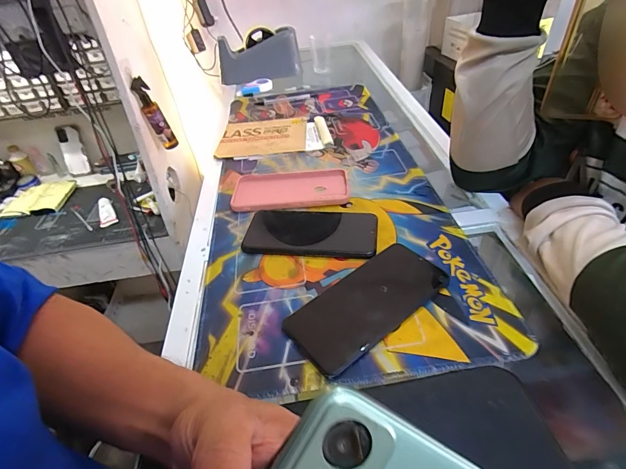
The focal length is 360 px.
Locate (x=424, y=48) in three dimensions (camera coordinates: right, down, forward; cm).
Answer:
(32.8, -54.9, 107.0)

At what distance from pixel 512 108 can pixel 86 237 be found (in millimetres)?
1006

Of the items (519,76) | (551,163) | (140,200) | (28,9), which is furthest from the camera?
(140,200)

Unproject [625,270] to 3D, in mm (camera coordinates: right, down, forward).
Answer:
(239, 28, 278)

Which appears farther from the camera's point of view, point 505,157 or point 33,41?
point 33,41

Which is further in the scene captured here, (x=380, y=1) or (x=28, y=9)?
(x=380, y=1)

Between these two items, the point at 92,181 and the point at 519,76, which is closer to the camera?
the point at 519,76

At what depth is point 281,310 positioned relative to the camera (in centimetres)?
36.3

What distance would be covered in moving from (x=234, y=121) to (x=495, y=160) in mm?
497

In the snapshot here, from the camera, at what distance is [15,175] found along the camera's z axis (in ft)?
3.828

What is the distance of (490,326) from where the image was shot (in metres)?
0.327

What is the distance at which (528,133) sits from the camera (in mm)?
407

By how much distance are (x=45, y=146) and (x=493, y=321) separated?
4.487 feet

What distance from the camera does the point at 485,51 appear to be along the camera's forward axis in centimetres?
36.3

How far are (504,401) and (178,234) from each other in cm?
84.2

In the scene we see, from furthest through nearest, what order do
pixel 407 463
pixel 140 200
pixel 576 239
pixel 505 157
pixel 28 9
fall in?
1. pixel 140 200
2. pixel 28 9
3. pixel 505 157
4. pixel 576 239
5. pixel 407 463

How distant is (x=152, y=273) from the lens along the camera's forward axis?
1000mm

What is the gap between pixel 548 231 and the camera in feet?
1.164

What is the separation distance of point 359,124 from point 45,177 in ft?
3.639

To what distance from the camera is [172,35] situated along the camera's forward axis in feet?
3.401

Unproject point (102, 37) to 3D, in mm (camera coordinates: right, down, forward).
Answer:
(-407, -380, 702)

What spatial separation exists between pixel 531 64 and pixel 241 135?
0.464 m

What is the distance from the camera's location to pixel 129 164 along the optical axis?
1.198 metres
